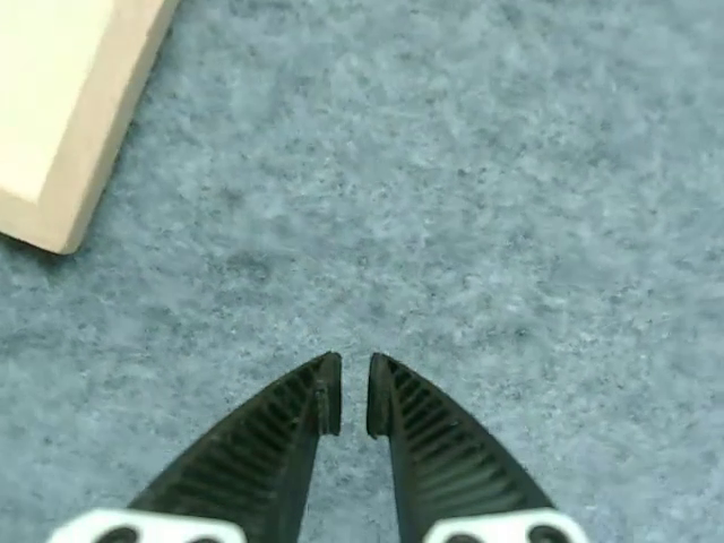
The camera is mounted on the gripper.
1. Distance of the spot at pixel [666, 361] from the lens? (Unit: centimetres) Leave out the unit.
15.3
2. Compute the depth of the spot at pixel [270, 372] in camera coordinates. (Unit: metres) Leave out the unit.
0.140
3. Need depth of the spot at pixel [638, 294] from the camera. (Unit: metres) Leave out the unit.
0.150
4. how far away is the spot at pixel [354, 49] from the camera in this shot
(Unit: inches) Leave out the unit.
5.3
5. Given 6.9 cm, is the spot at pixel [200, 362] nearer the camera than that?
no
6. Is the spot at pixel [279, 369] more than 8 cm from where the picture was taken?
yes
